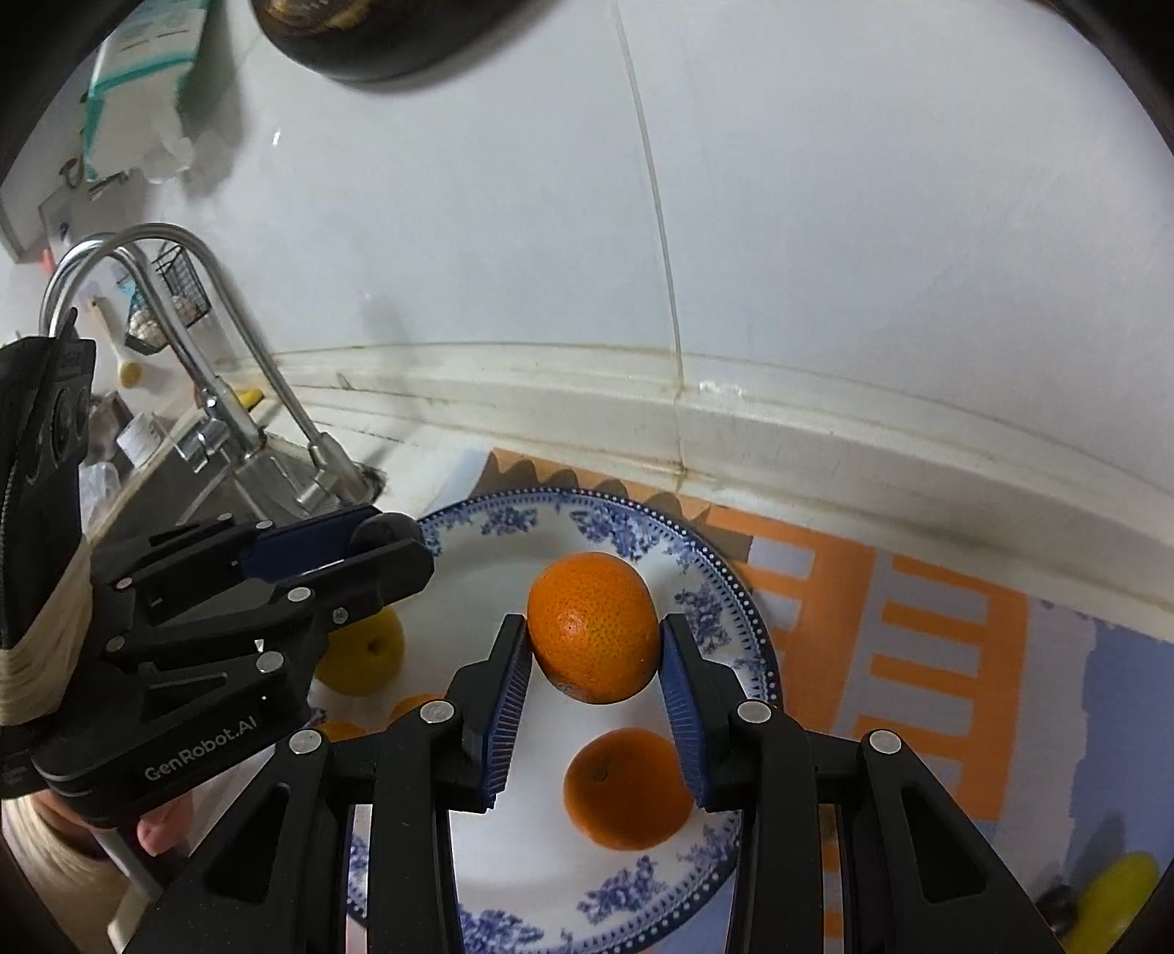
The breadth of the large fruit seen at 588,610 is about 3 cm.
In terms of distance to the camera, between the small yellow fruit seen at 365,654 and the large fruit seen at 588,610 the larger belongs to the small yellow fruit.
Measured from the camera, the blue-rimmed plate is 11 cm away.
